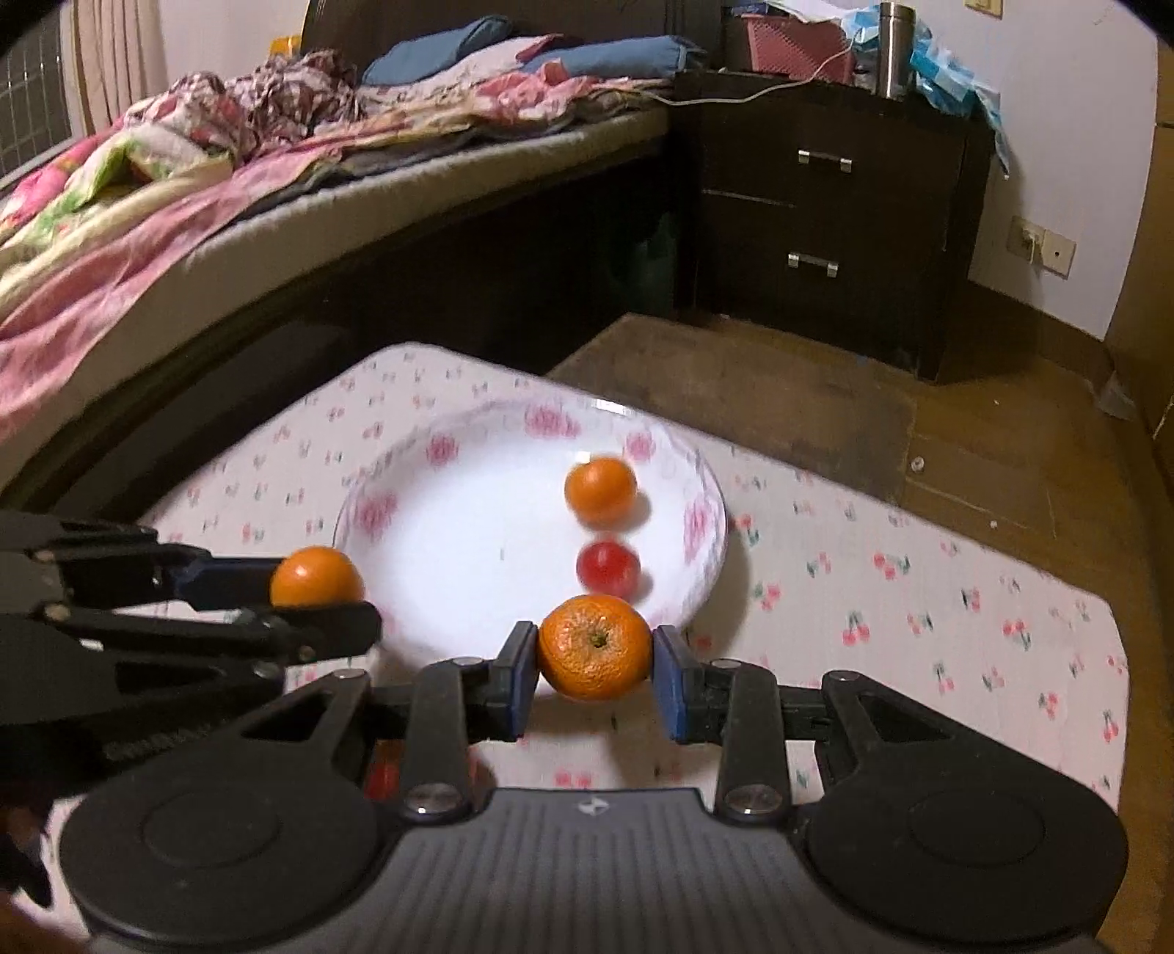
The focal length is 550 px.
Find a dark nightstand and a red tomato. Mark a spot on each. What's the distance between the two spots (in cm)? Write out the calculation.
Dark nightstand: at (833, 203), depth ≈ 74.8 cm
Red tomato: at (609, 568), depth ≈ 22.9 cm
Offset across the image ≈ 67.0 cm
Depth offset = 74.8 − 22.9 = 51.9 cm
Distance = √(offset across the image² + depth offset²) = √(67.0² + 51.9²) = 84.8 cm
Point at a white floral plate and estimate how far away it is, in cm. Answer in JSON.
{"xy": [462, 538], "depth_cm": 27.3}
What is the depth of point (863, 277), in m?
0.808
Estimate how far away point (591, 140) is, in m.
0.639
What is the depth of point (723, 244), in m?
0.904
